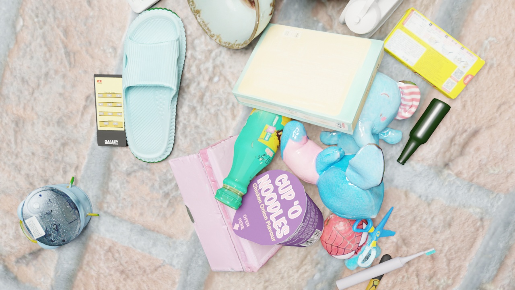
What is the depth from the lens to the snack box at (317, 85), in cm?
56.6
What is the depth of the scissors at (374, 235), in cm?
64.5
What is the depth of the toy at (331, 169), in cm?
57.1
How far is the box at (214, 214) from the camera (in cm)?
67.7
